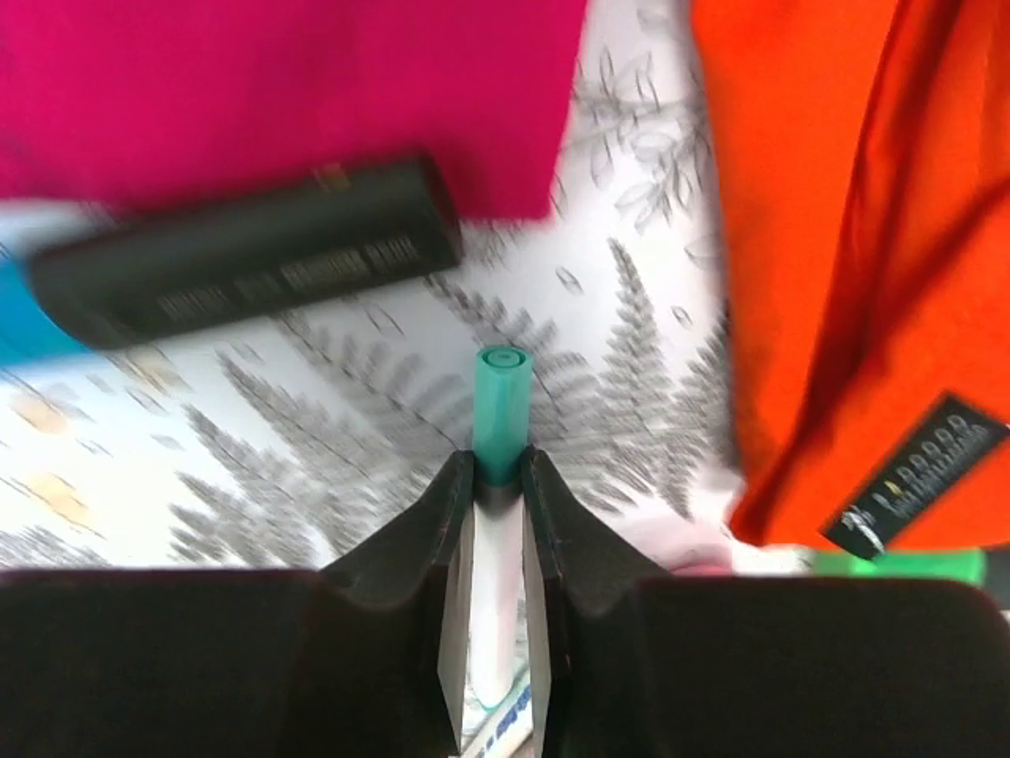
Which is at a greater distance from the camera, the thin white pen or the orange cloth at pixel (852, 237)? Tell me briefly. The thin white pen is further.
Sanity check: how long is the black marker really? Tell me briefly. Around 7.4 cm, longest side.
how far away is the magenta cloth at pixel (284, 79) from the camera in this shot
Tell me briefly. The magenta cloth at pixel (284, 79) sits about 9.0 cm away.
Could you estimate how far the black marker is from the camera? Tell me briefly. Roughly 10.1 cm.
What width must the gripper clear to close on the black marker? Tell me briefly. Around 2.0 cm across.
